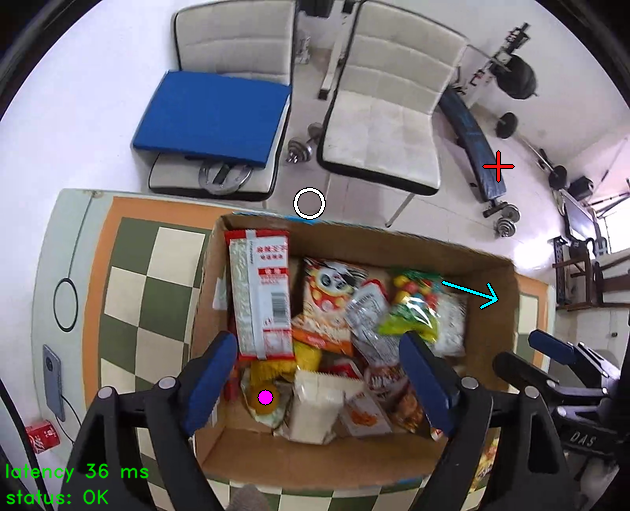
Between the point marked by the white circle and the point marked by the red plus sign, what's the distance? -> It comes to 125.2 centimetres.
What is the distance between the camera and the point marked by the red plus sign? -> Depth: 112.8 centimetres.
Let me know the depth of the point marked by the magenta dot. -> 23.3 centimetres or so.
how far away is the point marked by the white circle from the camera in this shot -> That's 105.9 centimetres.
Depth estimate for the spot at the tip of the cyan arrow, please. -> Approximately 23.6 centimetres.
